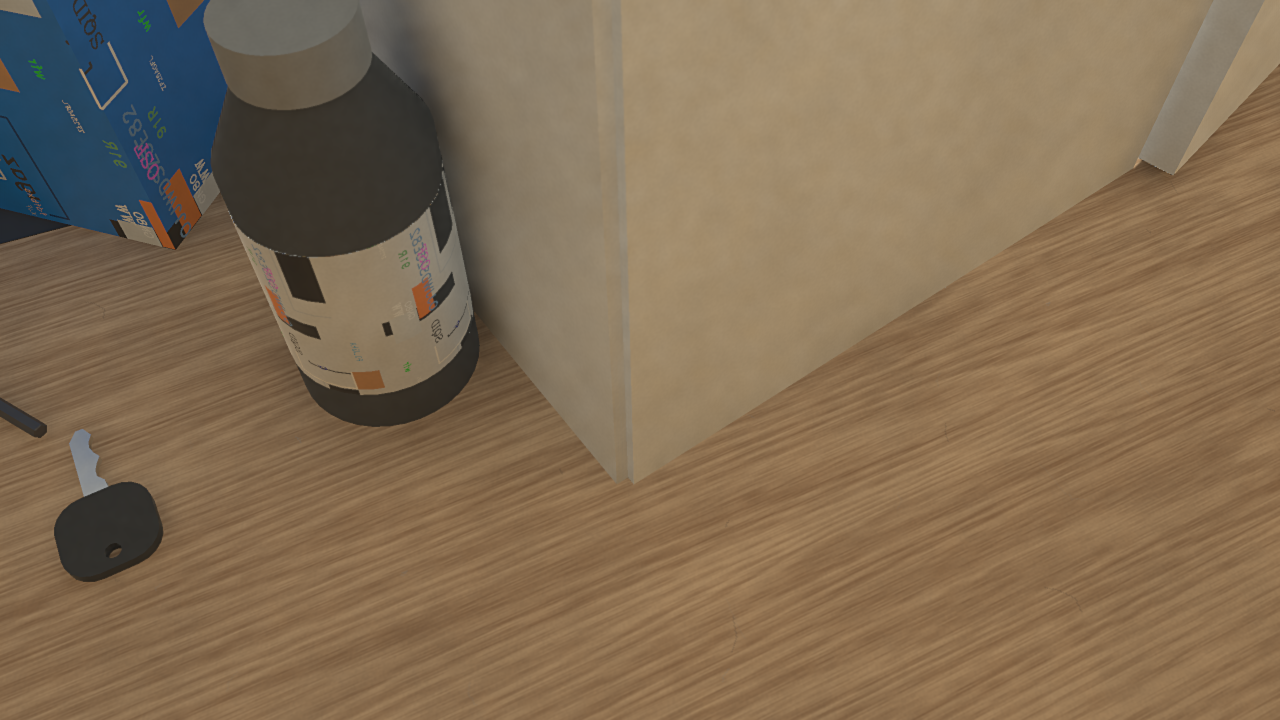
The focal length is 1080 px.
Who is nearer to the camera, the bottle at (342, 209) or the key at (104, 521)?
(1) the key
(2) the bottle
(2)
Who is nearer to the camera, the surface at (729, 210) or the surface at (1067, 604)?
(1) the surface at (729, 210)
(2) the surface at (1067, 604)
(1)
Who is nearer to the camera, the surface at (444, 258) or the surface at (247, 312)?
(1) the surface at (444, 258)
(2) the surface at (247, 312)
(1)
How far off is the surface at (483, 592) from whoever took this picture?
(1) 46 cm
(2) 26 cm
(2)
